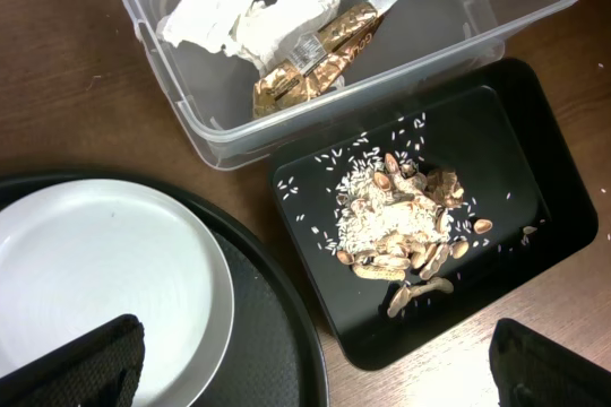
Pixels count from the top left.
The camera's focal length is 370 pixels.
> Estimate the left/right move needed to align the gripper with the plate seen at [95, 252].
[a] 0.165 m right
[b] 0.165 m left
[b] 0.165 m left
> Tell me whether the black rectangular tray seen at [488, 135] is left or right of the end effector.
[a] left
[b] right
[b] right
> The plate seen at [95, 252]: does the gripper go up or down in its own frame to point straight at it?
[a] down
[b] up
[a] down
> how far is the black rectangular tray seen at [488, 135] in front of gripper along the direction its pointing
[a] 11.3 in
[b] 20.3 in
[a] 11.3 in
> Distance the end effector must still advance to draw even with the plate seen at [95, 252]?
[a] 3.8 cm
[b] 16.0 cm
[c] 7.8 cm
[b] 16.0 cm
